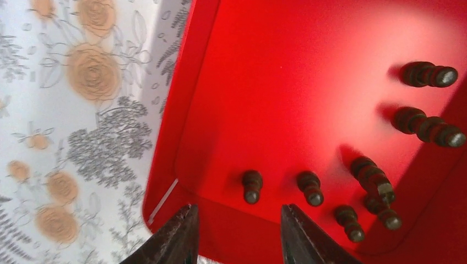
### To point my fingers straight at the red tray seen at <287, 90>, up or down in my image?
up

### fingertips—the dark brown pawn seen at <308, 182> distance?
83 mm

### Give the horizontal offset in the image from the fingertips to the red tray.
right: 32 mm

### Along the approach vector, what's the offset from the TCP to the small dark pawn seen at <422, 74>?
66 mm

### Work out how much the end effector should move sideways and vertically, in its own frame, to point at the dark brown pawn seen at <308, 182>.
right: 48 mm, down: 29 mm

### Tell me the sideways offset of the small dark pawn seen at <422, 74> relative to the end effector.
right: 105 mm

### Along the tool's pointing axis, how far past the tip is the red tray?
82 mm

